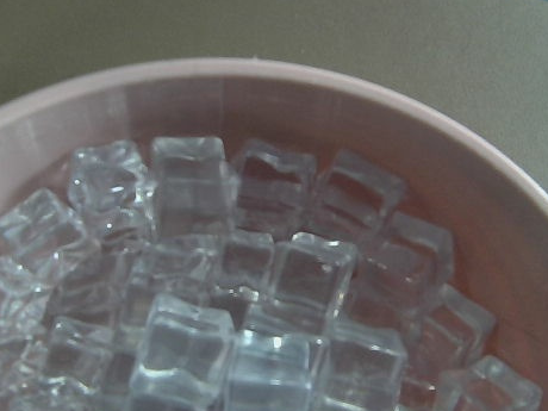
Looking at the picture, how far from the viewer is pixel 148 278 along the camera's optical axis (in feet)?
0.530

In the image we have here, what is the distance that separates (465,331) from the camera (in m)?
0.173

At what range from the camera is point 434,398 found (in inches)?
6.76

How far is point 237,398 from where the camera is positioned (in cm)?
13.7

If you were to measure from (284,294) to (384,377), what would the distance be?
0.037 meters

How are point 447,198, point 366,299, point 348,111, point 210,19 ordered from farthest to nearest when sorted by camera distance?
1. point 210,19
2. point 366,299
3. point 447,198
4. point 348,111

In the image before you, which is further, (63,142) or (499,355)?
(499,355)

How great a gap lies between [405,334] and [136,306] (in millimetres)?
83

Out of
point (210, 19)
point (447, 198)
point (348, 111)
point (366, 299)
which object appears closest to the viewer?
point (348, 111)

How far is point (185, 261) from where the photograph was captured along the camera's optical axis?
16.1 cm

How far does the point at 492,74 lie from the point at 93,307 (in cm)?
17.0

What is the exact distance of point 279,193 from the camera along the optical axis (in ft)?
0.536

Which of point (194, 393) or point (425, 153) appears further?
point (194, 393)

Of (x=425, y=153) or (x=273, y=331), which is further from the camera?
(x=273, y=331)

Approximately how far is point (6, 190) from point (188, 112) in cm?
5.2

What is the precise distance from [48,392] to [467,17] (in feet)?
0.650

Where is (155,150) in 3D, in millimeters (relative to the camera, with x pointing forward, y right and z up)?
(153, -33, 15)

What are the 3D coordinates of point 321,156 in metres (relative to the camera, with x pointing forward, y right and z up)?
(0.163, 0.014, 0.014)

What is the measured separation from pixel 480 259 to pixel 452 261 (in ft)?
0.038

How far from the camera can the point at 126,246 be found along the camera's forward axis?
159mm

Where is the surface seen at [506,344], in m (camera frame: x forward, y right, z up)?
(0.169, 0.071, -0.043)

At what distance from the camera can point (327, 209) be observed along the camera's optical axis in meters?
0.165

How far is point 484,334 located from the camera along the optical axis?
0.565 ft
